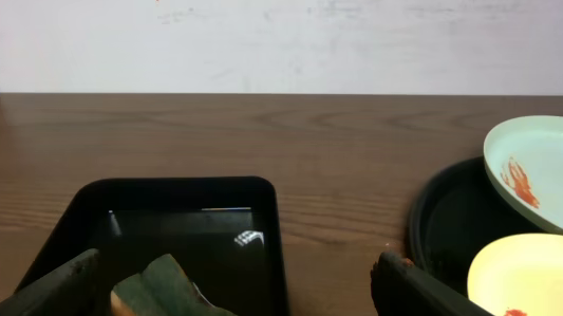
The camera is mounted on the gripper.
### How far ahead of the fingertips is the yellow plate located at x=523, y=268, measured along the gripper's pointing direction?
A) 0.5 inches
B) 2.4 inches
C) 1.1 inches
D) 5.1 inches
D)

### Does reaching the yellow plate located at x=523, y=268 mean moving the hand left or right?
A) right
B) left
A)

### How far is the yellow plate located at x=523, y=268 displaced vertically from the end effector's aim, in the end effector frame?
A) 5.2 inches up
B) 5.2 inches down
B)

